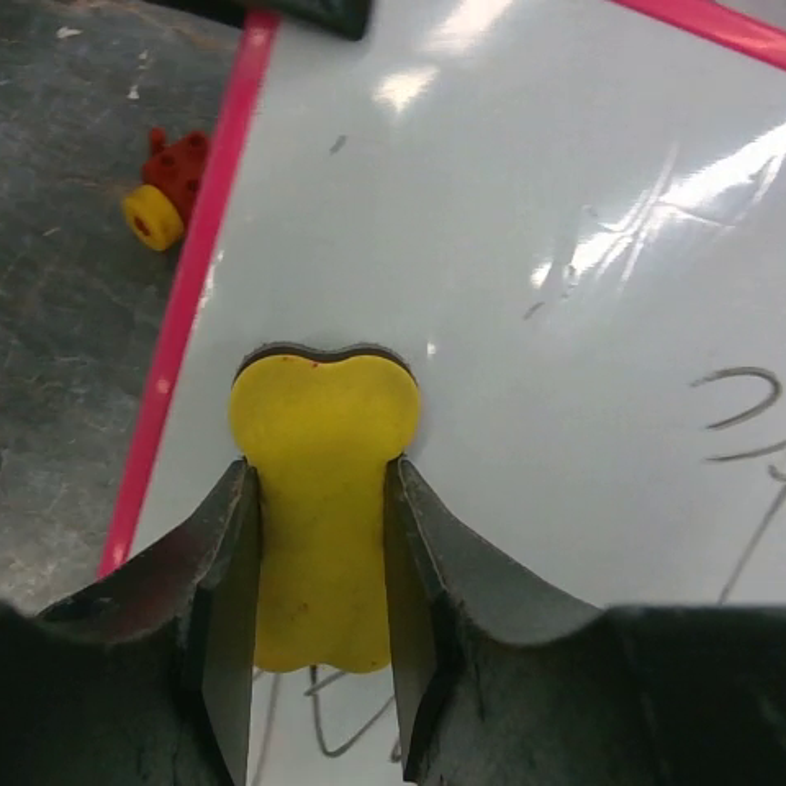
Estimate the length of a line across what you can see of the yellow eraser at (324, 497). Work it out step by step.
Real span ≈ 6.3 cm
Edge pixels: (324, 352), (324, 662)
Apparent span = 662 − 352 = 310 px
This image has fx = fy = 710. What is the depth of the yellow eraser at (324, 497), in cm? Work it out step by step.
Depth = focal length × real span ÷ apparent span = 710 × 6.3 ÷ 310 = 14.4 cm
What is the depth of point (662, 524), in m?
0.161
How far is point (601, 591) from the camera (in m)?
0.168
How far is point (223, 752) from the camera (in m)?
0.081
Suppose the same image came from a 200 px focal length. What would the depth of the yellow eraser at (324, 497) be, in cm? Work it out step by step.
Depth = focal length × real span ÷ apparent span = 200 × 6.3 ÷ 310 = 4.1 cm
